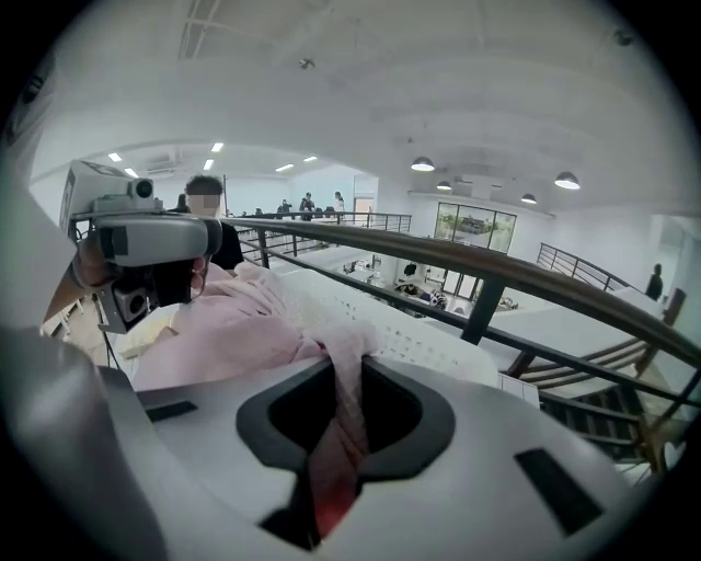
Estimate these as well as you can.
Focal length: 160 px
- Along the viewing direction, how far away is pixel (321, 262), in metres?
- About 3.253 metres
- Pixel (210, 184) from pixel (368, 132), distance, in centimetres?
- About 399.6 centimetres
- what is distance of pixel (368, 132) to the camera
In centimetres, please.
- About 313.9 centimetres
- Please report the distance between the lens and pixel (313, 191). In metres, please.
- About 5.432 metres
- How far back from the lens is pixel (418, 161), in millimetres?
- About 2849 millimetres
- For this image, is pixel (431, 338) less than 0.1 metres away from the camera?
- No
